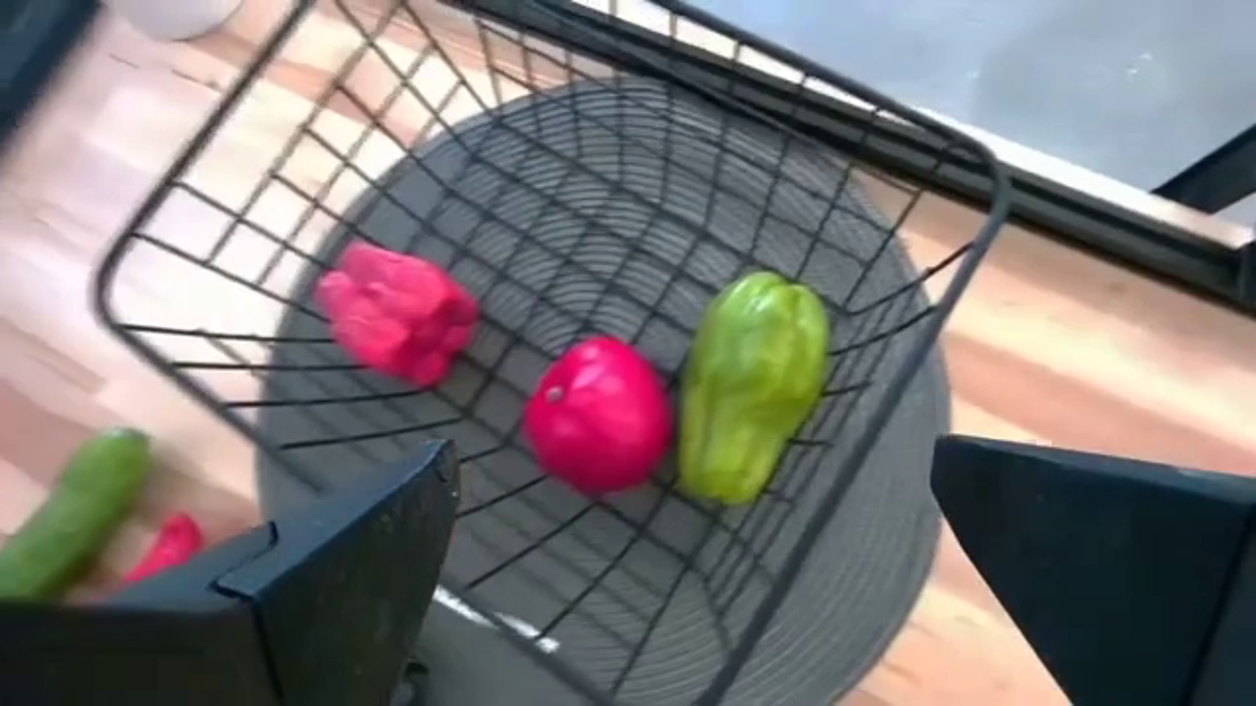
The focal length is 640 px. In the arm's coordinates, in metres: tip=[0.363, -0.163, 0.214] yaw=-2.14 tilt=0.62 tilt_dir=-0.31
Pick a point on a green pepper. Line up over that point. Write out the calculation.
Green pepper: at (752, 383)
Where the gripper would land: (735, 489)
Offset right in the picture ≈ 0.009 m
Offset up in the picture ≈ 0.044 m
Picture right, in the arm's axes = (cos(yaw), sin(yaw)) = (cos(-2.14), sin(-2.14)) = (-0.539, -0.842)
Picture up, in the arm's axes = (-sin(yaw), cos(yaw)) = (0.842, -0.539)
Move = offset right × picture right + offset up × picture up = 0.009 × (-0.539, -0.842) + 0.044 × (0.842, -0.539) = (0.032, -0.031) m
Goal = tip + move = (0.363, -0.163) + (0.032, -0.031) = (0.395, -0.194) m
Length of the move = √(0.032² + (-0.031)²) = 0.045 m
Lined up to begin with (within 0.02 m)? 0.045 ≥ 0.02, so no
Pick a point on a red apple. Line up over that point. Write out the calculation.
Red apple: at (597, 414)
Where the gripper would land: (735, 489)
Offset right in the picture ≈ -0.057 m
Offset up in the picture ≈ 0.031 m
Picture right, in the arm's axes = (cos(yaw), sin(yaw)) = (cos(-2.14), sin(-2.14)) = (-0.539, -0.842)
Picture up, in the arm's axes = (-sin(yaw), cos(yaw)) = (0.842, -0.539)
Move = offset right × picture right + offset up × picture up = -0.057 × (-0.539, -0.842) + 0.031 × (0.842, -0.539) = (0.057, 0.031) m
Goal = tip + move = (0.363, -0.163) + (0.057, 0.031) = (0.420, -0.132) m
Length of the move = √(0.057² + 0.031²) = 0.065 m
Lined up to begin with (within 0.02 m)? 0.065 ≥ 0.02, so no
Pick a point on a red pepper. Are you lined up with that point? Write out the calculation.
Red pepper: at (399, 314)
Where the gripper would land: (735, 489)
Offset right in the picture ≈ -0.157 m
Offset up in the picture ≈ 0.081 m
Picture right, in the arm's axes = (cos(yaw), sin(yaw)) = (cos(-2.14), sin(-2.14)) = (-0.539, -0.842)
Picture up, in the arm's axes = (-sin(yaw), cos(yaw)) = (0.842, -0.539)
Move = offset right × picture right + offset up × picture up = -0.157 × (-0.539, -0.842) + 0.081 × (0.842, -0.539) = (0.153, 0.089) m
Goal = tip + move = (0.363, -0.163) + (0.153, 0.089) = (0.516, -0.074) m
Length of the move = √(0.153² + 0.089²) = 0.177 m
Lined up (within 0.02 m)? 0.177 ≥ 0.02, so no
